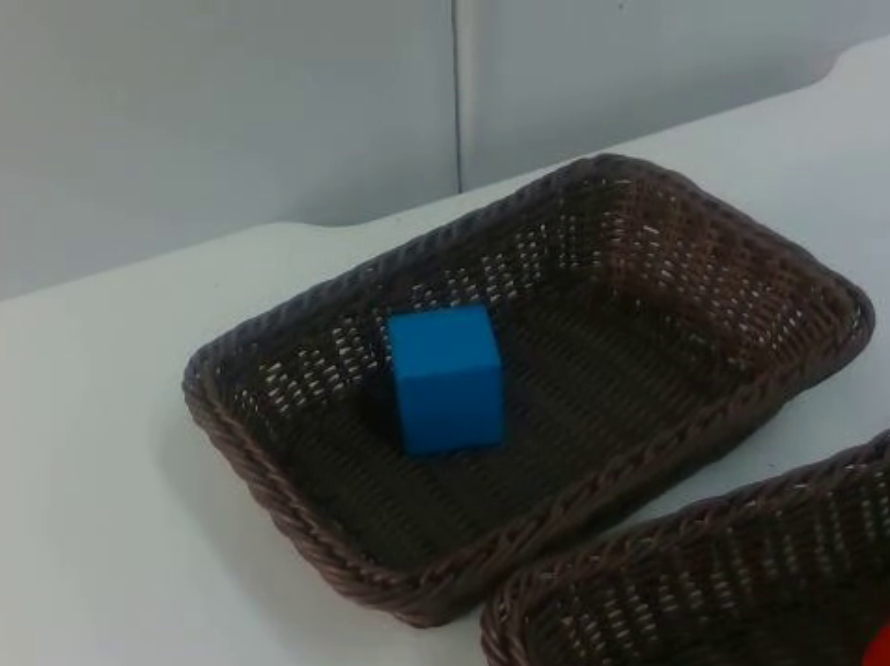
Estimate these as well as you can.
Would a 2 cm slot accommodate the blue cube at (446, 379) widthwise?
nope
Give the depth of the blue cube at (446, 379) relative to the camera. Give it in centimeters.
~52.9 cm
